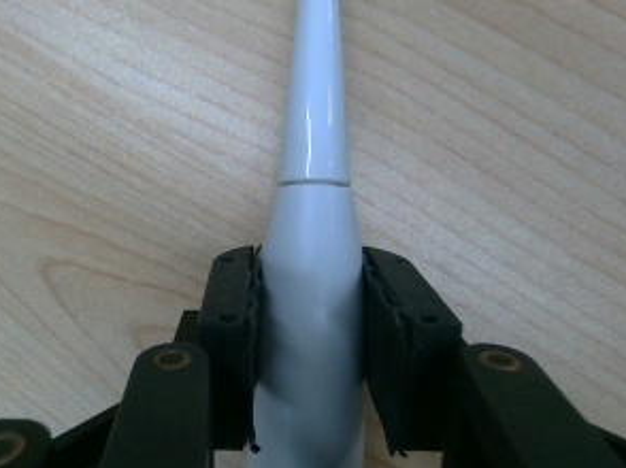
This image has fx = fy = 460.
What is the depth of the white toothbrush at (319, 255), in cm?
8.7
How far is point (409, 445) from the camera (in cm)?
7.8
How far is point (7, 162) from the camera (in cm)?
11.5
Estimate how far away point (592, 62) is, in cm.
10.8
